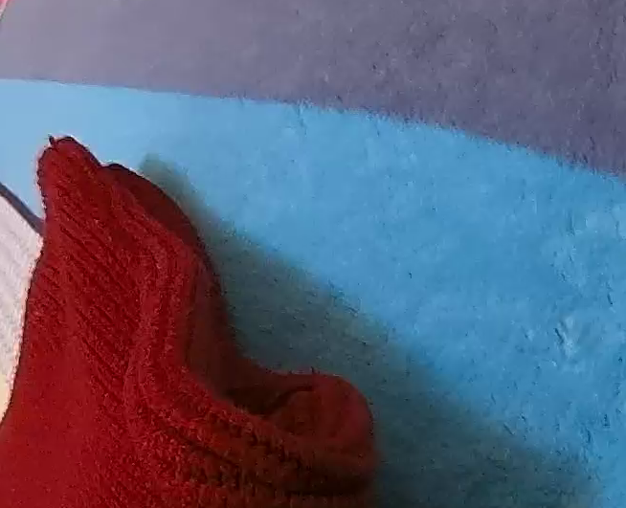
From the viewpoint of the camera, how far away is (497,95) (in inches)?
7.34

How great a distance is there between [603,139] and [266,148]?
139mm

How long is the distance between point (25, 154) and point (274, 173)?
38.4 centimetres

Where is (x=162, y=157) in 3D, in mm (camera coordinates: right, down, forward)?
(-72, -47, 339)

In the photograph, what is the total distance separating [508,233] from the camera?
0.569ft

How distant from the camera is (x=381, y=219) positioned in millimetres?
210

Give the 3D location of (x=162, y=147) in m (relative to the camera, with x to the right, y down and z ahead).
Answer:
(-0.072, -0.053, 0.343)

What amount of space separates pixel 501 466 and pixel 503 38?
4.47 inches

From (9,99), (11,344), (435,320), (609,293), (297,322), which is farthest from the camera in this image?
(9,99)

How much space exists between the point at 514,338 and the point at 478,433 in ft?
0.080

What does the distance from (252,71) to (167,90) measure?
0.083m

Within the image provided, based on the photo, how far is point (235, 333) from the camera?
0.250m

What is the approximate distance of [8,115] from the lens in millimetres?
674

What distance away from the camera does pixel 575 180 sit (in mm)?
162

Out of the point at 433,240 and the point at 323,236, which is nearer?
the point at 433,240

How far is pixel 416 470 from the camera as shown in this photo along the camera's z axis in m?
0.176

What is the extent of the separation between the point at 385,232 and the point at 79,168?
13.1 cm

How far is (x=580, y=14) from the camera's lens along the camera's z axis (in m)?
0.171

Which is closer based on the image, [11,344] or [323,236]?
[323,236]

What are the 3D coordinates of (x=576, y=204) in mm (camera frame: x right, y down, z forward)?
(62, -13, 161)

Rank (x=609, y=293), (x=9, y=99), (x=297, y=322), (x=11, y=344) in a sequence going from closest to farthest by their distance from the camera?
(x=609, y=293) < (x=297, y=322) < (x=11, y=344) < (x=9, y=99)

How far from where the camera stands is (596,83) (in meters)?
0.163

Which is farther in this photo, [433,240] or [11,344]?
[11,344]
